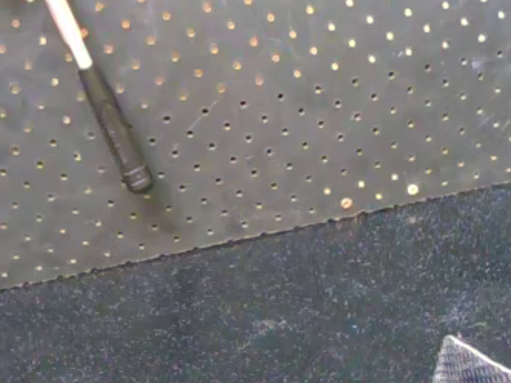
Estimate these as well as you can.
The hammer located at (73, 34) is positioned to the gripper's left.
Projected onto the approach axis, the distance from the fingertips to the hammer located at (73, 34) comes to 23 cm.
